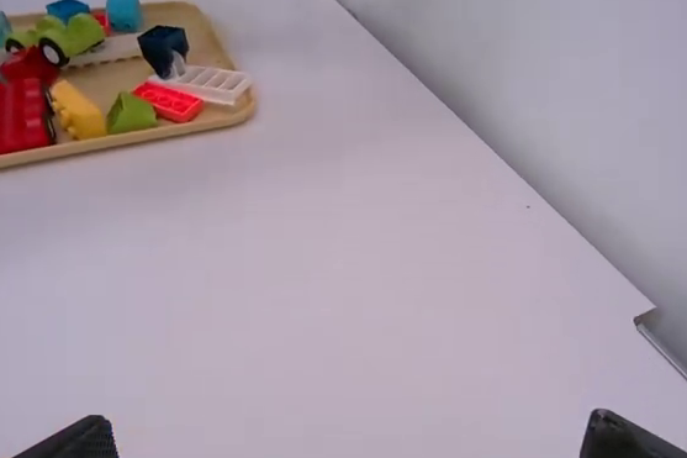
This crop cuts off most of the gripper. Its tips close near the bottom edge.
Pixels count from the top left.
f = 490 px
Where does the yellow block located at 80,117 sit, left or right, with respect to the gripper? left
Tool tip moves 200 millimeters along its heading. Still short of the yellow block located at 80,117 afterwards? yep
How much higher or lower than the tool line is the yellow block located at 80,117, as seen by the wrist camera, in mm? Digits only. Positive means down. -6
